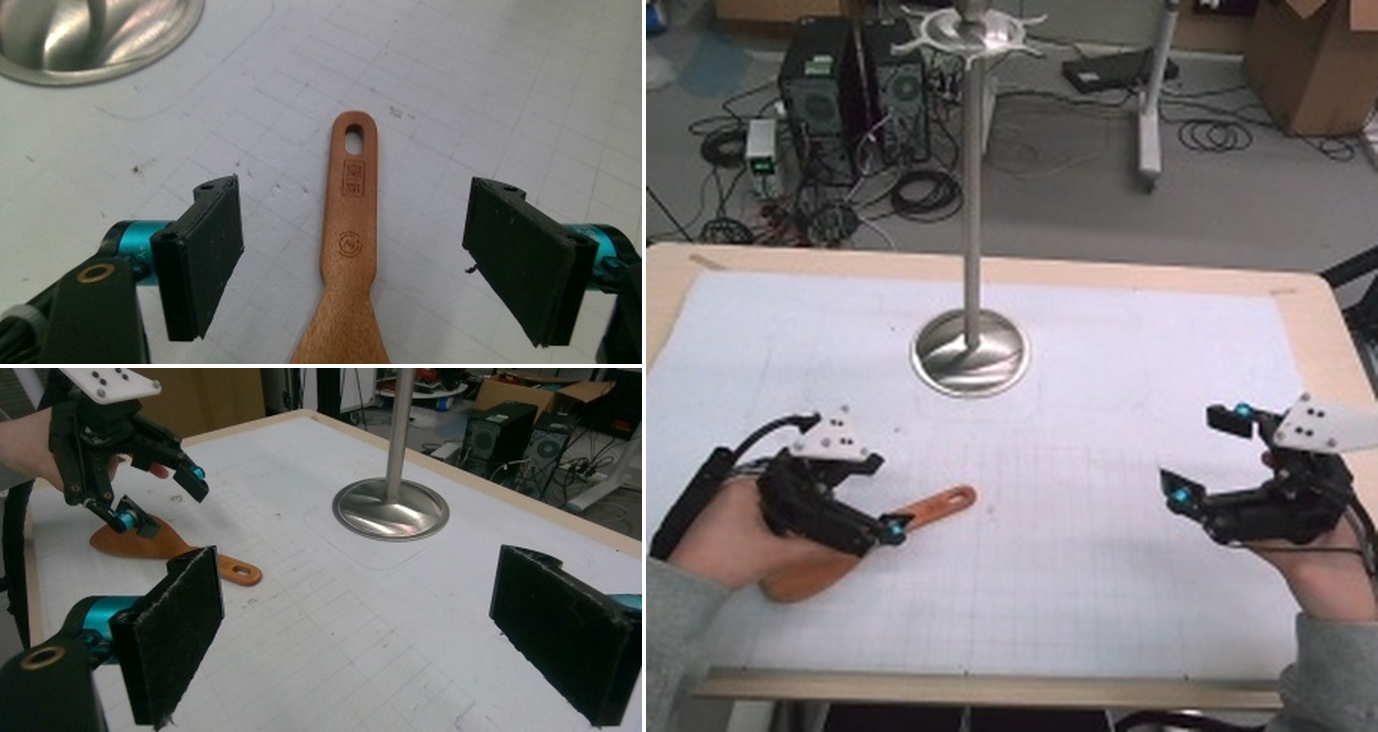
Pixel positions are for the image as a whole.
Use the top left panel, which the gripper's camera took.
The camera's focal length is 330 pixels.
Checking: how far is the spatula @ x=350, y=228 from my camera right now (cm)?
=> Approximately 15.1 cm.
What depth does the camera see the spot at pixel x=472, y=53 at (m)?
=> Approximately 0.221 m.
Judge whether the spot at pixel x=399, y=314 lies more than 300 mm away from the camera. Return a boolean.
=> False
